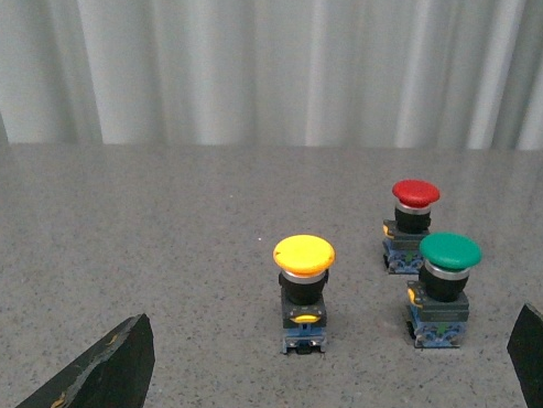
Input: Tell me the distance from the viewpoint to the counter located at (99, 238). [mm] No need to be exact. Spell it out.
Output: four hundred thirty-six millimetres
Input: Tell me the distance from the viewpoint to the spot at (442, 344). [mm] No need to be exact. Spell it out.
Output: two hundred ninety-seven millimetres
Input: Tell me the distance from the viewpoint to the spot at (257, 369). [mm] No need to be exact. Spell it out.
Output: two hundred eighty-three millimetres
Input: Tell me the distance from the viewpoint to the spot at (40, 221). [mm] No need to be exact. Spell it out.
Output: four hundred sixty-nine millimetres
Input: Tell me the distance from the viewpoint to the spot at (187, 300). [mm] No need to be exact. Spell it out.
Output: three hundred forty-eight millimetres
Input: Tell me the distance from the viewpoint to the spot at (73, 194). [mm] No need to be exact. Spell it out.
Output: five hundred twenty-six millimetres
Input: How far does the spot at (314, 264) lie from the point of view of this shot? [mm] No need to be exact. Spell it out.
Output: two hundred sixty-eight millimetres
Input: Estimate, in the real 3D scene, the distance from the counter located at (99, 238) to the spot at (187, 300). [mm] No need to be exact. Spell it out.
Output: one hundred forty-two millimetres
